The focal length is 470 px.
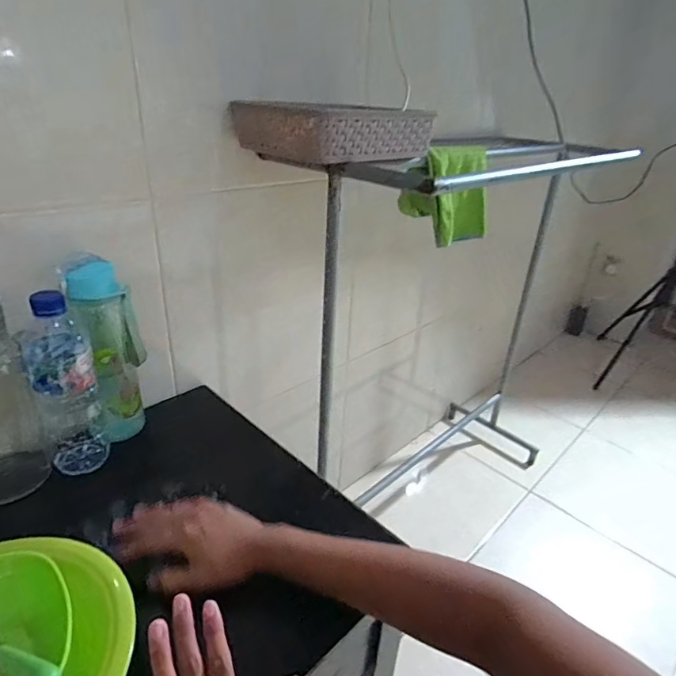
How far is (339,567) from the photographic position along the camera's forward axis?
41.8 centimetres

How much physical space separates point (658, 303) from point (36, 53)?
2240 millimetres

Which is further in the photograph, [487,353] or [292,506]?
[487,353]

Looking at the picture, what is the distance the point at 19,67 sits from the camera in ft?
1.551

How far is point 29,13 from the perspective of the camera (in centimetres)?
46.0

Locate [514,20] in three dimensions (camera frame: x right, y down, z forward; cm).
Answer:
(37.8, -67.7, 100.2)

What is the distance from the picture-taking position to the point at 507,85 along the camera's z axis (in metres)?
1.102

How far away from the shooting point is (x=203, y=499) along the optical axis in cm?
52.0

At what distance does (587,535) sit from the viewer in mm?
1211

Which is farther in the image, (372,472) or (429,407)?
(429,407)

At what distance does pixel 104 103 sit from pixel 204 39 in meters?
0.155

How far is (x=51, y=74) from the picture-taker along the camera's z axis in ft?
1.610

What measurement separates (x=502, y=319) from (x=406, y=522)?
25.33 inches

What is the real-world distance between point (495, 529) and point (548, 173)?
940 mm

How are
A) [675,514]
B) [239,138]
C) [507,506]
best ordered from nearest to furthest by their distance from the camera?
[239,138]
[507,506]
[675,514]

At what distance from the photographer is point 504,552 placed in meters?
1.293

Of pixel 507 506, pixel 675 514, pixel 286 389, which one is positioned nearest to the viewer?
pixel 286 389

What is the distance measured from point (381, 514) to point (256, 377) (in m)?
0.682

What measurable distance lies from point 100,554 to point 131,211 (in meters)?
0.399

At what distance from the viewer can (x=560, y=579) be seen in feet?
4.056

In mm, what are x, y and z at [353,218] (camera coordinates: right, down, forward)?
(50, -385, 1509)

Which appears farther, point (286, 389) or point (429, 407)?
point (429, 407)

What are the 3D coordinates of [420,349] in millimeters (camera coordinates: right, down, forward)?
(278, 39, 1575)
